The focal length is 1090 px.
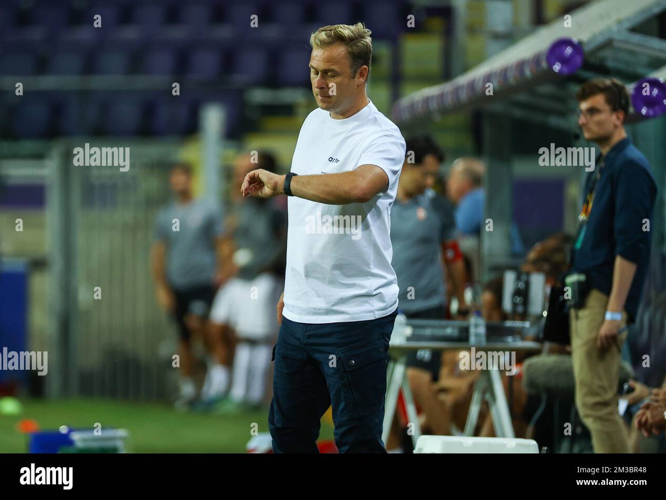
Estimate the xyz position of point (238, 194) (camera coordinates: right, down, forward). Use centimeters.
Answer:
(-77, -45, 887)

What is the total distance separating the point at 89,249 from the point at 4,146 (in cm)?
219

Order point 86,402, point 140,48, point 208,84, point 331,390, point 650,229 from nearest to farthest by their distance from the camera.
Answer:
point 331,390 < point 650,229 < point 86,402 < point 208,84 < point 140,48

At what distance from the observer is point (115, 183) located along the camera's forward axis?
29.8ft

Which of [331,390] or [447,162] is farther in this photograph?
[447,162]

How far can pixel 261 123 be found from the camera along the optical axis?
11.2m

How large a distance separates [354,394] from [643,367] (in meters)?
2.06

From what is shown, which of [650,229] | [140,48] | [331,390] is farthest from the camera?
[140,48]

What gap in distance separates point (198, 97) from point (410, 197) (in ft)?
19.2

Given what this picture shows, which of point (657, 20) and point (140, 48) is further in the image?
point (140, 48)

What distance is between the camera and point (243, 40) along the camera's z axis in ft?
39.9

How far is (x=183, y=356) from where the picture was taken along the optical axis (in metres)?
8.84

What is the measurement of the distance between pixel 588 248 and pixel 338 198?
165cm

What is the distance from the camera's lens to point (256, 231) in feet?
28.0

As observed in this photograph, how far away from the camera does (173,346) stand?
9032 mm

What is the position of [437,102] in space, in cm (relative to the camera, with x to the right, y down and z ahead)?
(67, -95, 703)

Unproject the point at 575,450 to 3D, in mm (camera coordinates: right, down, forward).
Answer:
(1148, 947, 5164)

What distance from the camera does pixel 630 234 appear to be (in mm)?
4531

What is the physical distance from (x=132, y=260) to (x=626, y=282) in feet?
17.8

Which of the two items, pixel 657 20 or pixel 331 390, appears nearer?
pixel 331 390

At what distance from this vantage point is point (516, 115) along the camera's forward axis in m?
7.46

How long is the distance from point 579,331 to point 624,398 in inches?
18.7

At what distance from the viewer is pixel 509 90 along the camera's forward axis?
6054 millimetres
